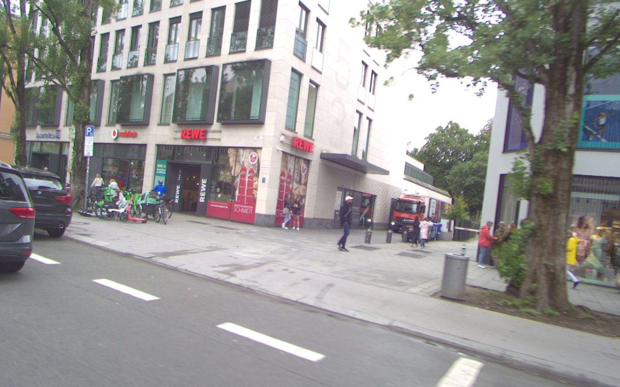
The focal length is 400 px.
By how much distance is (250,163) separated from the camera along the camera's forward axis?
70.0 ft

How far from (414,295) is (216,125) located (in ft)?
57.4

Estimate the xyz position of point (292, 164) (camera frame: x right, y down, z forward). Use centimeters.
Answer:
(-98, -155, 2230)

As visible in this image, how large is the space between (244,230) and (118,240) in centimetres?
732

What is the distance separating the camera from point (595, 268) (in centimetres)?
1347

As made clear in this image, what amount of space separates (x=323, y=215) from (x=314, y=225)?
1.21 m

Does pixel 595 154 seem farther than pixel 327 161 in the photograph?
No

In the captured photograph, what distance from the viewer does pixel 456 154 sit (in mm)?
69734

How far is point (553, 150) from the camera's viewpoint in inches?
307

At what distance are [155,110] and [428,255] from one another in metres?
19.0

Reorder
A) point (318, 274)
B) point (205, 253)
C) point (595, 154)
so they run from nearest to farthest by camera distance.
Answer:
point (318, 274)
point (205, 253)
point (595, 154)

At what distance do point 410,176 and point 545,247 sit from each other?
35363 mm

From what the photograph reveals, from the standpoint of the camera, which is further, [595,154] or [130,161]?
[130,161]

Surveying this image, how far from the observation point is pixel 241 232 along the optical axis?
1677 cm

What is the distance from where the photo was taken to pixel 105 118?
2866cm

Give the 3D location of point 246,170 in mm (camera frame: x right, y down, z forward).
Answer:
(-3409, -1177, 21432)

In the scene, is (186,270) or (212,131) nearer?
(186,270)

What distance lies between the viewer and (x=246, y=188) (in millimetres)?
21256

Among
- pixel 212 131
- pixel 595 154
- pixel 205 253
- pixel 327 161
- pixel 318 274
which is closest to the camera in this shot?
pixel 318 274

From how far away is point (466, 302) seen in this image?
780 cm

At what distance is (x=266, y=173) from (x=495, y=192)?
421 inches

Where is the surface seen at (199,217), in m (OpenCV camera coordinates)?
(-6.04, 1.29, 21.71)

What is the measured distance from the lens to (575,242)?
37.6ft
